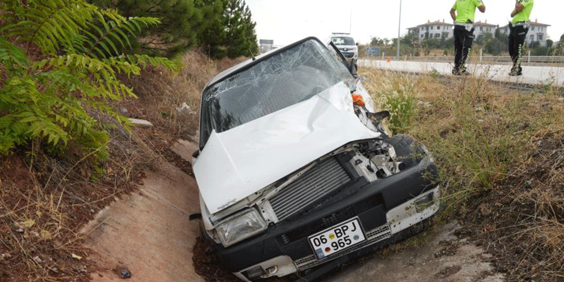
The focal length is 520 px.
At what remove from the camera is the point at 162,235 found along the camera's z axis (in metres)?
4.79

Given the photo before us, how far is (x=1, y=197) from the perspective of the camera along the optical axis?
12.7ft

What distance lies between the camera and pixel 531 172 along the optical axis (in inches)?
169

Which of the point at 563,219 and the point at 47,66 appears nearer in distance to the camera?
the point at 563,219

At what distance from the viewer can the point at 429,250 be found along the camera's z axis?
13.7 ft

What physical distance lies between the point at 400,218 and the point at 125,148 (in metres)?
3.24

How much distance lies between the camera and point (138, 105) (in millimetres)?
7979

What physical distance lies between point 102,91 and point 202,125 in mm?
1387

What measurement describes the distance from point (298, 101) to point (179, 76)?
6325 millimetres

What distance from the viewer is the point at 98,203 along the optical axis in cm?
464

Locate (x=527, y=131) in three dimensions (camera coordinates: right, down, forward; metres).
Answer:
(2.30, -0.09, 4.83)

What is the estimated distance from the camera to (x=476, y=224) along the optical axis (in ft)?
13.9

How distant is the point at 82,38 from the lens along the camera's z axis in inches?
187

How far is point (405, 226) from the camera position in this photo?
13.4 ft

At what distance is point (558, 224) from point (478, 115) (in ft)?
9.24

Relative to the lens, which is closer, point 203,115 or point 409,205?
point 409,205

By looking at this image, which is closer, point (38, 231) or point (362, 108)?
point (38, 231)

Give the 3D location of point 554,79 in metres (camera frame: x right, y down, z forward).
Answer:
(3.58, -0.81, 6.77)

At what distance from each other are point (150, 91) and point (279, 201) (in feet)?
18.1

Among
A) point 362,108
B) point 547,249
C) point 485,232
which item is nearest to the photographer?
point 547,249

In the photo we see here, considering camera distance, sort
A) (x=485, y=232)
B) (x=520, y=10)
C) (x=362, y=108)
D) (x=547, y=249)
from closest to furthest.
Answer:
(x=547, y=249) → (x=485, y=232) → (x=362, y=108) → (x=520, y=10)

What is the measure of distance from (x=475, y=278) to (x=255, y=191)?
5.45ft

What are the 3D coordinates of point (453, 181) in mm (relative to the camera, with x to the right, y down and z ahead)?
(1527, 362, 4596)
